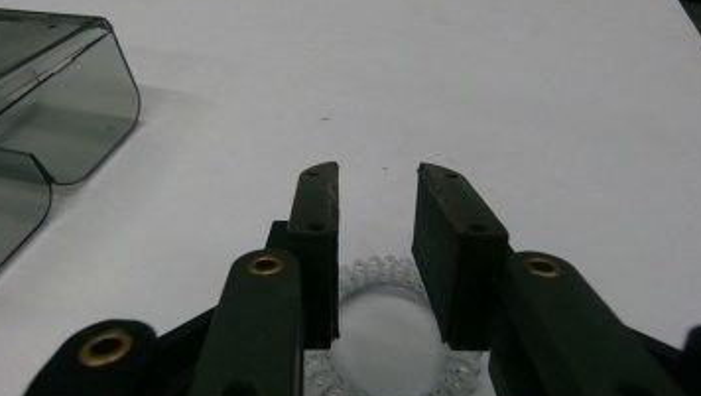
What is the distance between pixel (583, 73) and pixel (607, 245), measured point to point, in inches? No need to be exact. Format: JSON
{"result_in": 4}

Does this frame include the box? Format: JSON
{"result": true}

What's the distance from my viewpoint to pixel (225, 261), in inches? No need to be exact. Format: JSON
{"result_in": 6}

